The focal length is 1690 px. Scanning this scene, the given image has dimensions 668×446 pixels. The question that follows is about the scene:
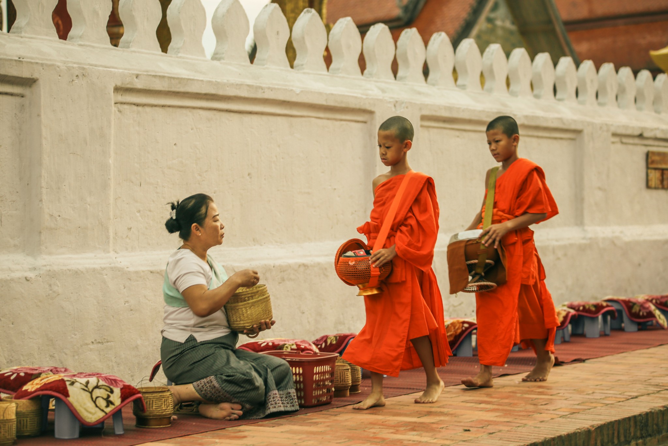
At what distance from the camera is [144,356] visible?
1105 cm

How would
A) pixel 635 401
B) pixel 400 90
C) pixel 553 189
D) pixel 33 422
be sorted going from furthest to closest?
pixel 553 189
pixel 400 90
pixel 635 401
pixel 33 422

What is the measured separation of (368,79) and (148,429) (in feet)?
21.0

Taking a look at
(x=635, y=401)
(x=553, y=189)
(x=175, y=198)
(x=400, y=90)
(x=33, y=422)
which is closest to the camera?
(x=33, y=422)

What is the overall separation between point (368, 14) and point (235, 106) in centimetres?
1941

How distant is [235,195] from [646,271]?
8146mm

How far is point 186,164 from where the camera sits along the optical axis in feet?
38.7

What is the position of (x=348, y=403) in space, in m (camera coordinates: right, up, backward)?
(0.09, -1.07, -9.98)

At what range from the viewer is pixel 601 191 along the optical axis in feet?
60.0

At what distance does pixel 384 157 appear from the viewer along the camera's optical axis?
32.1ft

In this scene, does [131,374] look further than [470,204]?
No

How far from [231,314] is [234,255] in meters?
3.02

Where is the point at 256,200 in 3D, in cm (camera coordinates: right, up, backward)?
(-58, 17, -1259)

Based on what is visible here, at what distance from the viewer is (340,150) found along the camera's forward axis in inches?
541

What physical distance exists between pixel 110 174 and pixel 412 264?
2271 mm

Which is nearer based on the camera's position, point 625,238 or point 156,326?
point 156,326

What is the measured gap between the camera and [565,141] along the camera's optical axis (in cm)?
1767

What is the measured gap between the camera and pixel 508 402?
9.83 m

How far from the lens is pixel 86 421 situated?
8.03m

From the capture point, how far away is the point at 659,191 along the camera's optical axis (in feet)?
65.3

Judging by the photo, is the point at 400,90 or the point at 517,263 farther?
the point at 400,90

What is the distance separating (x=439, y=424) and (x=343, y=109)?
5549mm

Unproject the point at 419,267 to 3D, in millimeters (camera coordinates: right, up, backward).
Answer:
(487, -255, -9633)
